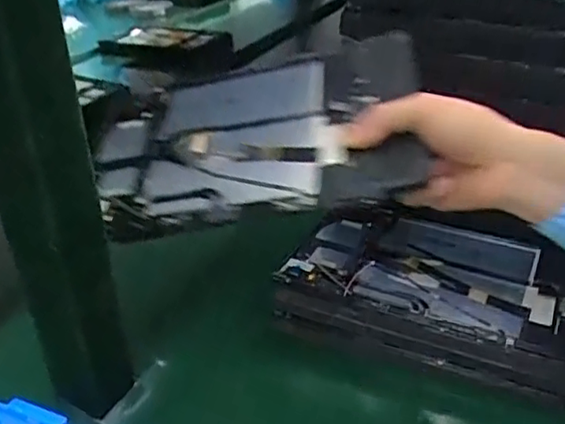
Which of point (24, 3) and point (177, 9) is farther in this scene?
point (177, 9)

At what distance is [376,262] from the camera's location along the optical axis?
0.53 meters

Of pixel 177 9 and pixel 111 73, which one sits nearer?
pixel 111 73

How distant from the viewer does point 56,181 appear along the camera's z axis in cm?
35.7

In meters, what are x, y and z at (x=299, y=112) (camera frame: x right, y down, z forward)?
(0.013, -0.077, 0.482)

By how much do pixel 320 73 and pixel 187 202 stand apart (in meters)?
0.15

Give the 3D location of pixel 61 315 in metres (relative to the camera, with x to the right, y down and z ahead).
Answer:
(-0.140, 0.066, 0.397)

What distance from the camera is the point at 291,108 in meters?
0.48

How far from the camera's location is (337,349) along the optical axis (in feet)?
1.67

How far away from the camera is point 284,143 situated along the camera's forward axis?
47.5cm

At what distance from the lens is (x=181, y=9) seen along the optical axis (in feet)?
5.75

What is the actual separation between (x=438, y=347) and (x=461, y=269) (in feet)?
0.28

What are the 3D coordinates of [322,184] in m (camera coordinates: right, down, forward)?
(0.028, -0.019, 0.433)

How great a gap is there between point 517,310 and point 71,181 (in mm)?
340

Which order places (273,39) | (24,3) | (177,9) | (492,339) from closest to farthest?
(24,3) → (492,339) → (273,39) → (177,9)

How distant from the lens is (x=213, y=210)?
45.3 centimetres

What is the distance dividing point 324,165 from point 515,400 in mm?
219

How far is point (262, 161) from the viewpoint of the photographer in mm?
460

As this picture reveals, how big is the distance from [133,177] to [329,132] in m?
0.16

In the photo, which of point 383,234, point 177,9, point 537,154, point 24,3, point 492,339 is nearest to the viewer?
point 24,3

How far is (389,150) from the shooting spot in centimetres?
42.5

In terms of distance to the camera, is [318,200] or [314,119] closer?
[318,200]

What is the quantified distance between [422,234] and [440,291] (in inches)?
3.54
